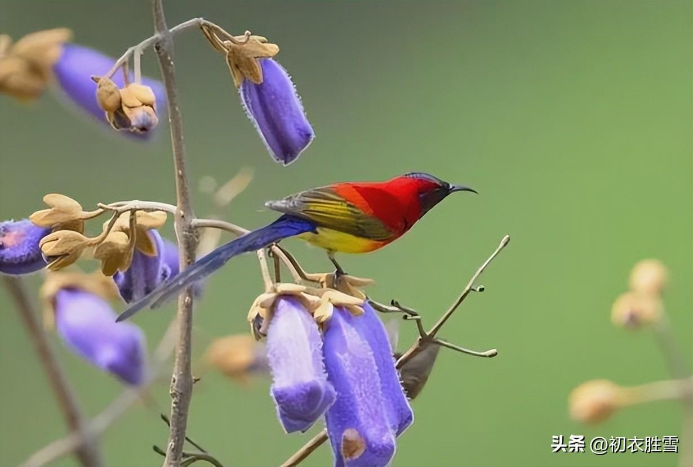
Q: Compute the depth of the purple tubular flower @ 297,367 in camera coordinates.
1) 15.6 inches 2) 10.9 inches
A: 1)
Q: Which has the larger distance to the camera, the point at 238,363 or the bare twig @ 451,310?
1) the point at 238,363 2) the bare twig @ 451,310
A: 1)
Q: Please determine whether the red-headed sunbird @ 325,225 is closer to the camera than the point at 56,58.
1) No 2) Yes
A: 2)
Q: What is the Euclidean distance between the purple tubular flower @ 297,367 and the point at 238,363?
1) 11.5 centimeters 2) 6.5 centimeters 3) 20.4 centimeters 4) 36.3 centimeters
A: 3)
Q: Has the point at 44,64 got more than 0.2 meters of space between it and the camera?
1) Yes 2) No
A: 1)
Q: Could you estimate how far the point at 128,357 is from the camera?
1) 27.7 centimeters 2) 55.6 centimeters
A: 2)
